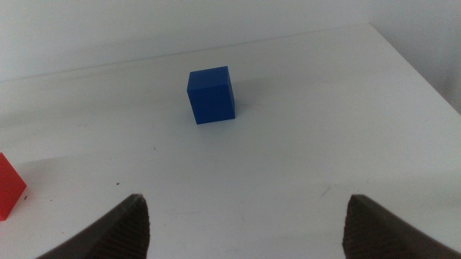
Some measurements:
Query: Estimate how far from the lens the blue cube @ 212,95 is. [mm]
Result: About 398 millimeters.
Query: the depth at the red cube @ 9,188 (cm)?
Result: About 34.9 centimeters.
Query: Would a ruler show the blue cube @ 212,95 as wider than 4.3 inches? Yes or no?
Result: No.
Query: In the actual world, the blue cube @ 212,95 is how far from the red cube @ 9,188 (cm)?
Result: About 24.4 centimeters.
